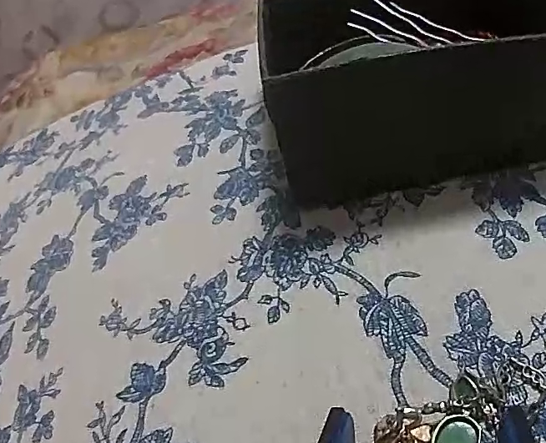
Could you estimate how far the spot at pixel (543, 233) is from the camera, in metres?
0.157 m

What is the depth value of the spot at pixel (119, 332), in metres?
0.176 m

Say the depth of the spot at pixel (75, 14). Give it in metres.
1.816 m

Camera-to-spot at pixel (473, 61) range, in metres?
0.152 m

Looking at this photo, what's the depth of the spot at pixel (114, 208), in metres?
0.233 m

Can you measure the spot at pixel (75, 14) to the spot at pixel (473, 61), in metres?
2.032 m

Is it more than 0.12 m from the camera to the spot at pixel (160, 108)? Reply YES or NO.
YES

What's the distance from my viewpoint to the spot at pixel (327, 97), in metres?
0.161 m

